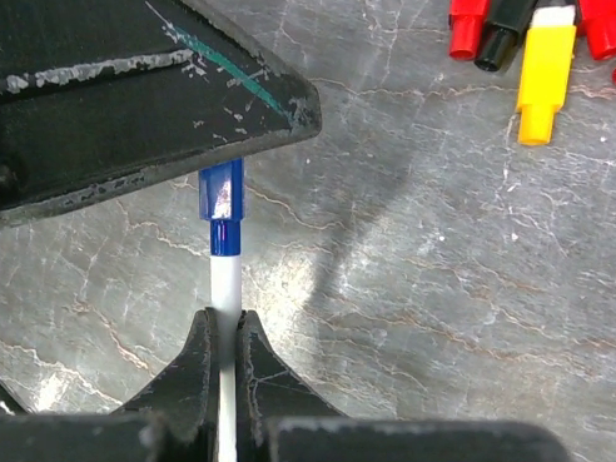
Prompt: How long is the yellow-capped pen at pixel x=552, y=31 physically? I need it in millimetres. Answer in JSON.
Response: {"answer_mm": 42}

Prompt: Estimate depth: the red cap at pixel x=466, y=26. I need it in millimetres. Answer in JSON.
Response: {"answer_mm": 161}

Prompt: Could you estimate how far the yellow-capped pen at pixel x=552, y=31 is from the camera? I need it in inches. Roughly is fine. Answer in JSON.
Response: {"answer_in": 6}

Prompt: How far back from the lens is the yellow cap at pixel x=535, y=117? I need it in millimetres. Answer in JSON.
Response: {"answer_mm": 153}

